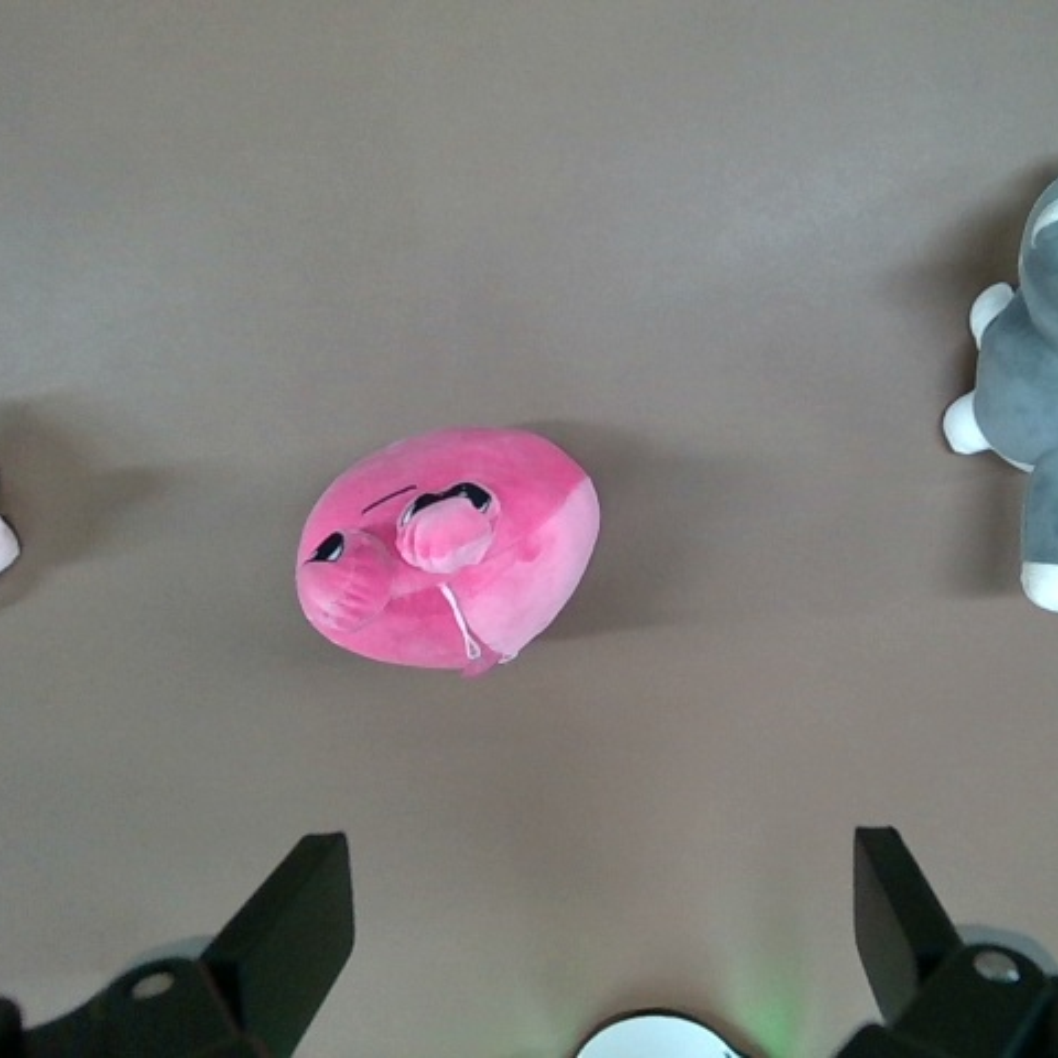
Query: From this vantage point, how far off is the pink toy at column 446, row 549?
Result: Around 16.4 in.
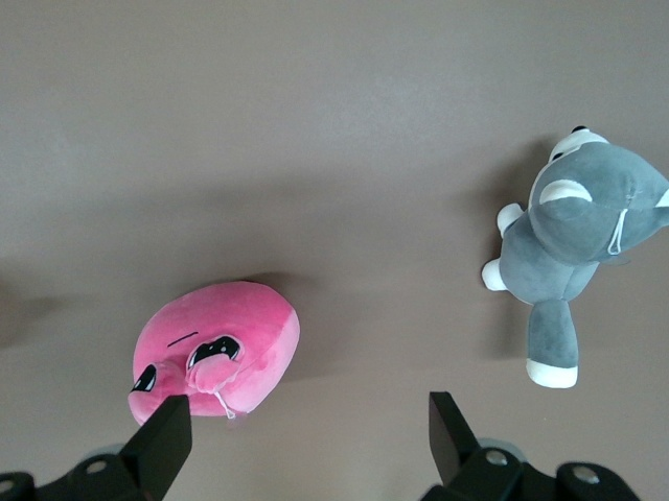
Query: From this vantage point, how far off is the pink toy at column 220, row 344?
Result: Around 14.4 in.
